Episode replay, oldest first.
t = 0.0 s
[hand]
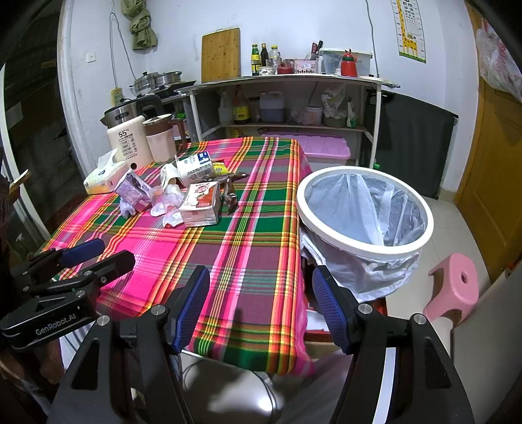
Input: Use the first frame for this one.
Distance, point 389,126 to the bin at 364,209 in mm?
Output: 1013 mm
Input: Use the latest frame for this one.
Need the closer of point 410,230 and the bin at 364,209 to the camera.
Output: Point 410,230
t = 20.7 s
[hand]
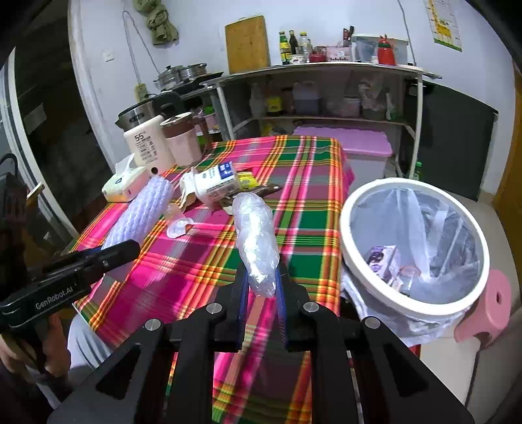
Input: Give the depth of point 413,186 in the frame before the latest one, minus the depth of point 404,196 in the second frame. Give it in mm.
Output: 830 mm
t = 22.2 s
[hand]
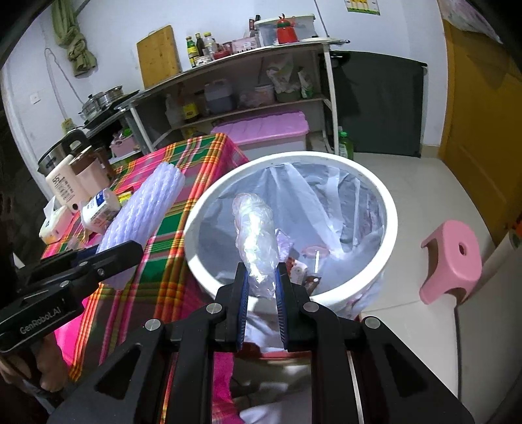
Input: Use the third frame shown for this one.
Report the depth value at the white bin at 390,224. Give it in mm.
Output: 163 mm
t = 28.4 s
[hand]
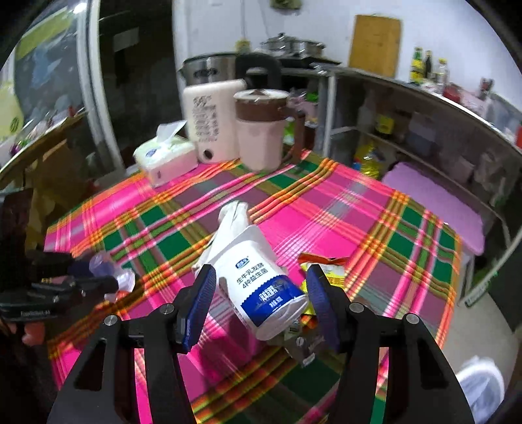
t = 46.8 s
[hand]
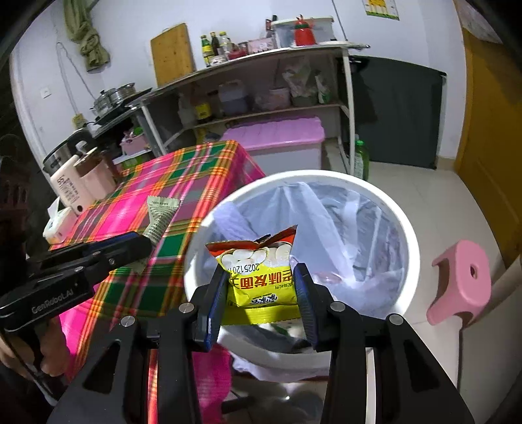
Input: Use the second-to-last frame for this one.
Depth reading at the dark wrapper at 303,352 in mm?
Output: 123 mm
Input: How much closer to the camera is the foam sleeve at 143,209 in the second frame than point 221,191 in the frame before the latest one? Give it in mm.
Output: 137 mm
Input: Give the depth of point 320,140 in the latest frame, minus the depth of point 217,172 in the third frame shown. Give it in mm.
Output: 419 mm
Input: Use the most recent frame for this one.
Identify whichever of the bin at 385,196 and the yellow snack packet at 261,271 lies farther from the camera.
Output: The bin
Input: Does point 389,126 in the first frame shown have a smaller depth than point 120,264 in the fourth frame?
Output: No
